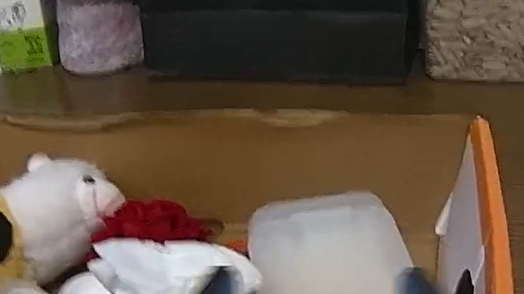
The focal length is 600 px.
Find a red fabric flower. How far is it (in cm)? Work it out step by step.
Position in the image: (141, 220)
Opposite edges: (103, 220), (200, 220)
Span in the image = 200 - 103 = 97 px
Real span ≈ 4.9 cm
Distance = focal length * real span / span in the image = 600 * 4.9 / 97 = 30.3 cm
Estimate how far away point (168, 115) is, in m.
0.307
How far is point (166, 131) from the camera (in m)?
0.310
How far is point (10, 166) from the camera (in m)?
0.344
